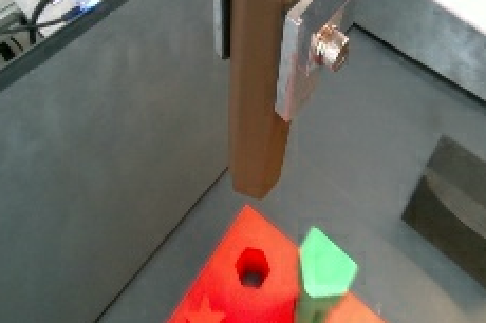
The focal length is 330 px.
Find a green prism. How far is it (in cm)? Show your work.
Position in the image: (326, 273)
Opposite edges: (301, 284), (348, 288)
Apparent size = sqrt((348 - 301)^2 + (288 - 284)^2) = 47 px
True size: about 3.3 cm
Distance from the camera = focal length * true size / apparent size = 330 * 3.3 / 47 = 23.2 cm
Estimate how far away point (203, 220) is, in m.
0.436
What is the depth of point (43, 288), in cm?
34.4
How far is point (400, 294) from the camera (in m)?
0.383
